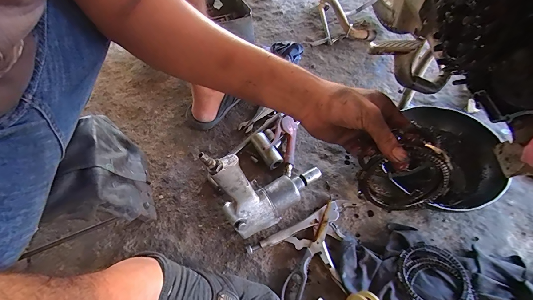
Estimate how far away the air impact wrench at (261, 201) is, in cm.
47.4
